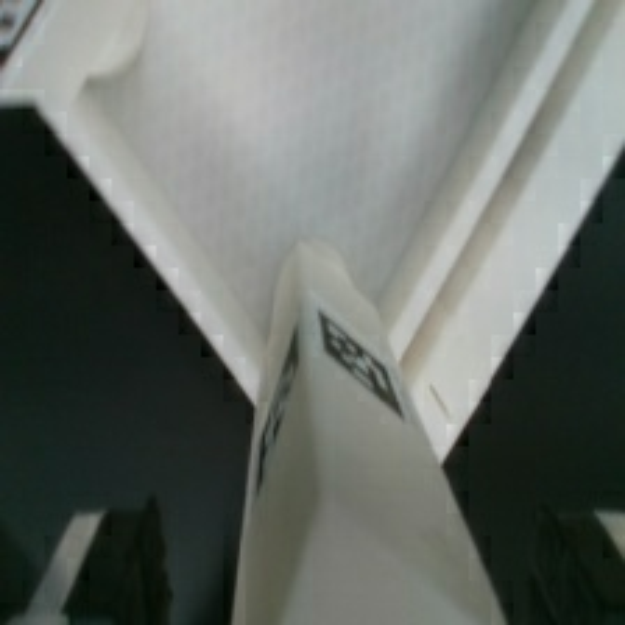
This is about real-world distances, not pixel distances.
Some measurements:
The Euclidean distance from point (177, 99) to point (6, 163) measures 6.8 cm.
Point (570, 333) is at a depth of 19.7 cm.
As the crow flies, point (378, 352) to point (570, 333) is 12.0 cm.
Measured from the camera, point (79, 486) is 19.4 cm away.
